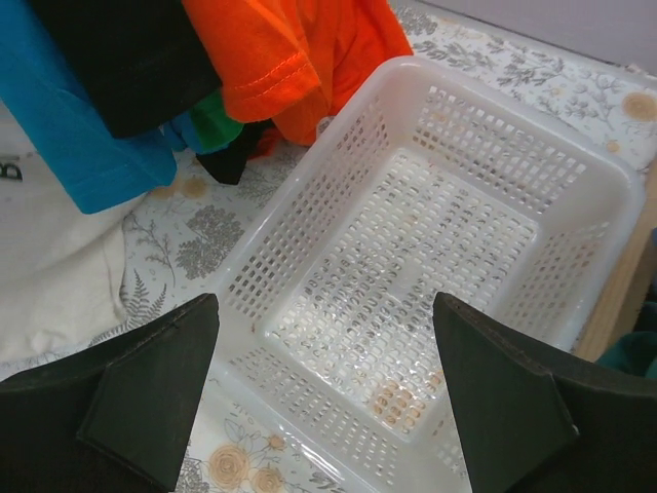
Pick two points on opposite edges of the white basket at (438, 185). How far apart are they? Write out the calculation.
Actual size ≈ 34.9 cm
Edge pixels: (297, 444), (534, 112)
Apparent size = sqrt((534 - 297)^2 + (444 - 112)^2) = 408 px
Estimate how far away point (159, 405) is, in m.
0.098
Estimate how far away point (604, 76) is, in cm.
49.0
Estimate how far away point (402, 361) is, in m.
0.409
